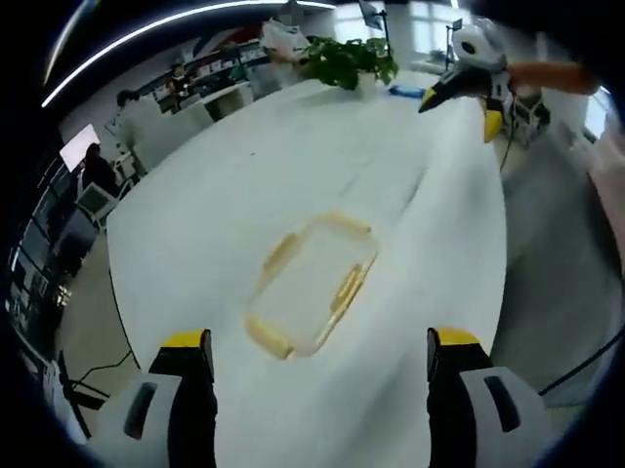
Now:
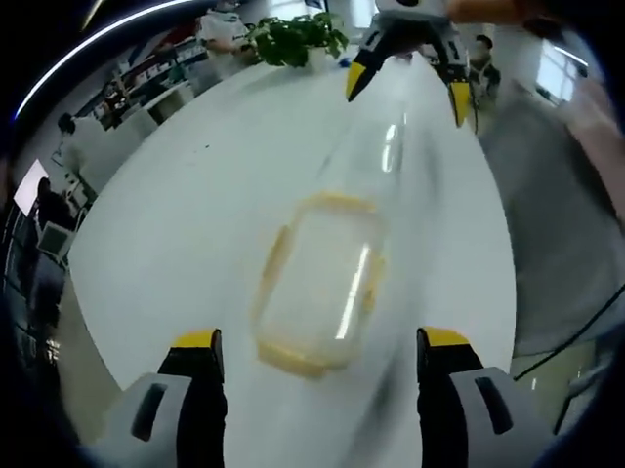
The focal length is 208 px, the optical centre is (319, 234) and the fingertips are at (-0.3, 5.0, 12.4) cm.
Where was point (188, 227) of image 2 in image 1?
[221, 219]
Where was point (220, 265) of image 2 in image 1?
[236, 256]
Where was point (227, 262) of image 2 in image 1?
[242, 255]
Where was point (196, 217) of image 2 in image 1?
[229, 212]
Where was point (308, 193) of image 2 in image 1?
[328, 208]
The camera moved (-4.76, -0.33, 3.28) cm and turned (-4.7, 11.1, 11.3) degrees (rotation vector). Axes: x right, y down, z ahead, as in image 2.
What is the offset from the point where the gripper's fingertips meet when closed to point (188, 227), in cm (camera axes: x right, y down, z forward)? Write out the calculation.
In image 1: (221, 219)
Lens distortion: too large to triangulate
Depth by eye ≈ 26.8 cm
Right of the camera ≈ -19.6 cm
Down from the camera ≈ -1.0 cm
Offset = (right, down, depth) - fingertips = (-19.6, -1.0, 26.8) - (-0.3, 5.0, 12.4) = (-19.3, -6.0, 14.4) cm
Between the fingers? no
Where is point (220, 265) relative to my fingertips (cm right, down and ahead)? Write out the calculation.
In image 1: (236, 256)
Lens distortion: too large to triangulate
Depth by eye ≈ 22.9 cm
Right of the camera ≈ -12.0 cm
Down from the camera ≈ 3.8 cm
Offset = (right, down, depth) - fingertips = (-12.0, 3.8, 22.9) - (-0.3, 5.0, 12.4) = (-11.7, -1.2, 10.5) cm
Between the fingers? no
